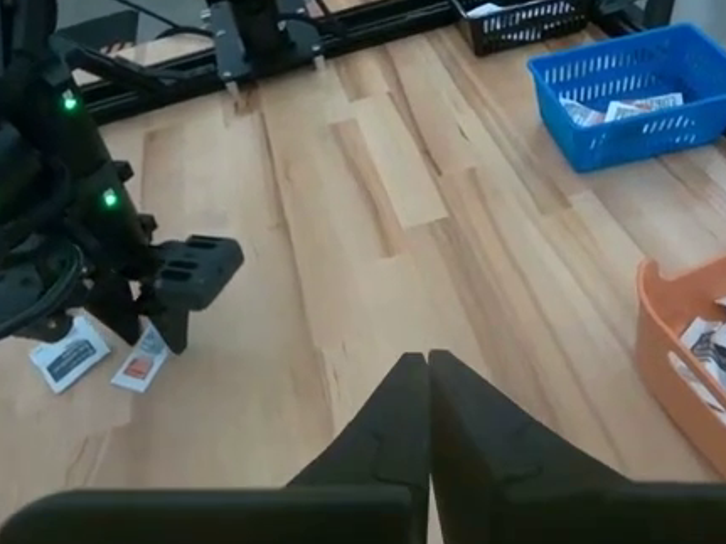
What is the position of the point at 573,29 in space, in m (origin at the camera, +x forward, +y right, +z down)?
(0.604, 0.235, -0.271)

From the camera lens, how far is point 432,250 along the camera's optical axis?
0.44m

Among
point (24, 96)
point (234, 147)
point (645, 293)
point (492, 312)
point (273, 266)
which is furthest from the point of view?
point (234, 147)

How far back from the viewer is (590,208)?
44.2cm

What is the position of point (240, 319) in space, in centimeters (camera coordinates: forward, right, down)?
(43.0, -9.6, 3.7)

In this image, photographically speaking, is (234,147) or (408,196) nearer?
(408,196)

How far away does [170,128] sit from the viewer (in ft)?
2.05

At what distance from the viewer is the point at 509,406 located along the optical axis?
3.08 inches

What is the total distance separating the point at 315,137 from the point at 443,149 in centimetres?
13.6

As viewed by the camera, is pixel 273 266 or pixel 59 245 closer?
pixel 59 245

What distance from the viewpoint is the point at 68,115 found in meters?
0.29

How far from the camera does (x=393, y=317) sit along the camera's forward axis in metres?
0.41

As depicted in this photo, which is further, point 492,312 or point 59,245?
point 492,312

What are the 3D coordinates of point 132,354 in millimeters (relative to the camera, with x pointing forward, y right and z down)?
(427, -179, 64)

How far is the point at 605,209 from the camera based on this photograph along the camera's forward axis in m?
0.44

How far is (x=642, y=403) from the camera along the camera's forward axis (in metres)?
0.33

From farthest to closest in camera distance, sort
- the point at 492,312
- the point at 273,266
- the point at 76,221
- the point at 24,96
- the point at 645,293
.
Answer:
the point at 273,266, the point at 492,312, the point at 76,221, the point at 645,293, the point at 24,96

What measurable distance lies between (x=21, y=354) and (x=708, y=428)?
492mm

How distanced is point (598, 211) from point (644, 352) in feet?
0.52

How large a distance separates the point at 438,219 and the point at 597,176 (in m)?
0.14

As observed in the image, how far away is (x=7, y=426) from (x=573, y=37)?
65.3 centimetres

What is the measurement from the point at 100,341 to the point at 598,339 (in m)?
0.38

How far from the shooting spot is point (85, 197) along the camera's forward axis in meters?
0.31
